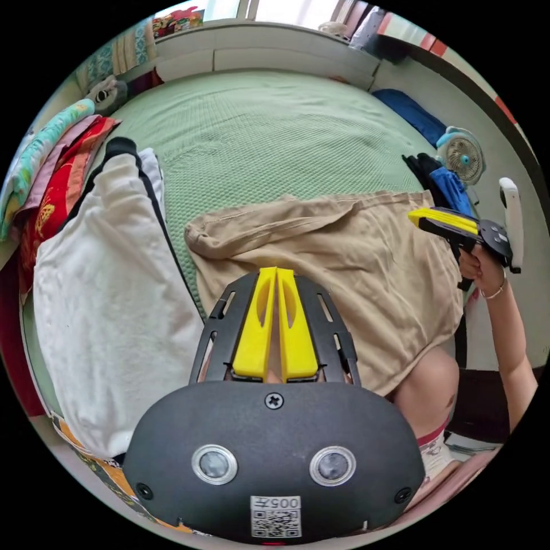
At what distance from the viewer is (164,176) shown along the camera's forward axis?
0.652 feet

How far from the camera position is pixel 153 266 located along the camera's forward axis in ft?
0.348

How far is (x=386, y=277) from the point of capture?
0.226 m

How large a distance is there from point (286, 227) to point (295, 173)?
0.122 meters

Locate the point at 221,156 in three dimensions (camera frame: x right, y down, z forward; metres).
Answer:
(-0.100, -0.213, 0.222)

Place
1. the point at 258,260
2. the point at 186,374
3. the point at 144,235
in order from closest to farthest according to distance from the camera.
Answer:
the point at 144,235 < the point at 186,374 < the point at 258,260

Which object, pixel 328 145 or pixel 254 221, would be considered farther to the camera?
pixel 328 145

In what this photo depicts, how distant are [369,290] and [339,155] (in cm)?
28.3

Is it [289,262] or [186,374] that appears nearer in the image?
[186,374]

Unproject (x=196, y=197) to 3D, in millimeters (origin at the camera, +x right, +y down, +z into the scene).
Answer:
(-118, -117, 197)

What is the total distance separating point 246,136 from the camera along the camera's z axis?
24.1 cm

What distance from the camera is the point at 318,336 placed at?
0.077 metres

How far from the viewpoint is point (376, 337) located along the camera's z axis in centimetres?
20.2

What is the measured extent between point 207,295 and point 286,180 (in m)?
0.207

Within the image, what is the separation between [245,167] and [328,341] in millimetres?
269

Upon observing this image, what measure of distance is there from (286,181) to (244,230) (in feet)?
0.377

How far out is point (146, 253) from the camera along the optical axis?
10.1 centimetres

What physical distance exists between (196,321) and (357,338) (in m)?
0.206

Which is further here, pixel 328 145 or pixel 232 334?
pixel 328 145

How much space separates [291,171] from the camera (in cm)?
23.6

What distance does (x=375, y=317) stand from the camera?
207 millimetres

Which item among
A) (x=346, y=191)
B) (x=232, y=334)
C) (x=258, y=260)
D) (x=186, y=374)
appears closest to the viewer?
(x=232, y=334)

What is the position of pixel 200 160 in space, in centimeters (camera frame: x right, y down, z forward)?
(-13.5, -20.4, 21.3)
